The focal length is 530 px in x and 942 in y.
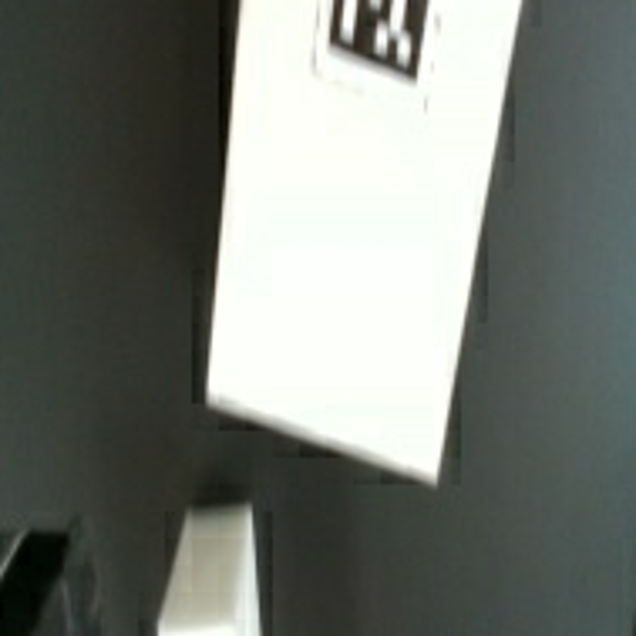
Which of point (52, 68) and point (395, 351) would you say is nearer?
point (395, 351)

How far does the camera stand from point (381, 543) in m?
0.172

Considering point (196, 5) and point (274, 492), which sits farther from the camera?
point (274, 492)

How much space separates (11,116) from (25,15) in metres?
0.016

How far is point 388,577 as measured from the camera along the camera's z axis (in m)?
0.174

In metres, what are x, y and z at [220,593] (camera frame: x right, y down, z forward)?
(-0.026, 0.041, 0.144)

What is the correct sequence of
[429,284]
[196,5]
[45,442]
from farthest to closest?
1. [45,442]
2. [196,5]
3. [429,284]

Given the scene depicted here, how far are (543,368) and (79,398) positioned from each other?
141mm

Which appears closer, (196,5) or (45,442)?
(196,5)

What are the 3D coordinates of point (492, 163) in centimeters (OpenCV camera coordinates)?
(4.9, -2.4, 14.8)

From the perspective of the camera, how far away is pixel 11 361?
0.535ft

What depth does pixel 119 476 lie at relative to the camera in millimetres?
170

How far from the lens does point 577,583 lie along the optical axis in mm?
172

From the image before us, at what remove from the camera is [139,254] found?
156mm

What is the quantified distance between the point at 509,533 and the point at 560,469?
0.063 feet

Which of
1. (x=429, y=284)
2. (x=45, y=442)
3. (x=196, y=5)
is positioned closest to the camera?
(x=429, y=284)

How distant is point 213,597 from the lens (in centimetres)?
14.4

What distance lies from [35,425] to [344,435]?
0.328 ft

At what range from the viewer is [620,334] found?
156mm

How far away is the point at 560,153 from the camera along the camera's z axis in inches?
5.77

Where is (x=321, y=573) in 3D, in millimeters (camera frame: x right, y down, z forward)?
(1, 47, 174)

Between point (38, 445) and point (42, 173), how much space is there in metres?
0.049

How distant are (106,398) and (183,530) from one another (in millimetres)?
33
